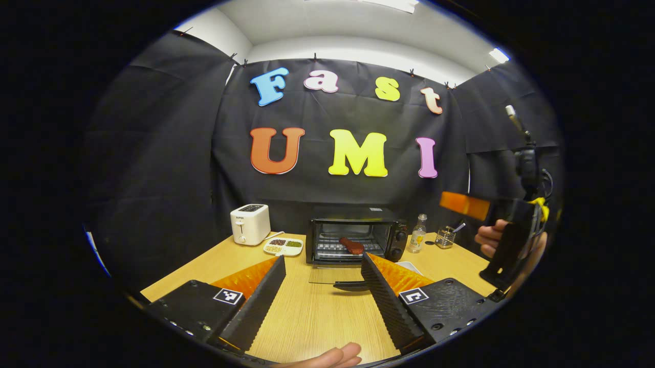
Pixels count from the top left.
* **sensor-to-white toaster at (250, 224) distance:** 0.569m
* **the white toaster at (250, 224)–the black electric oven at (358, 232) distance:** 0.461m
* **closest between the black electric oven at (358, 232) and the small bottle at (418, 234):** The small bottle
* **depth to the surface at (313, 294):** 0.344m
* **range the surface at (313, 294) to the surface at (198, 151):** 0.898m
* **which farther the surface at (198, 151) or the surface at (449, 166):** The surface at (449, 166)
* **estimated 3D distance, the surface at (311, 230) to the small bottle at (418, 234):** 0.418m
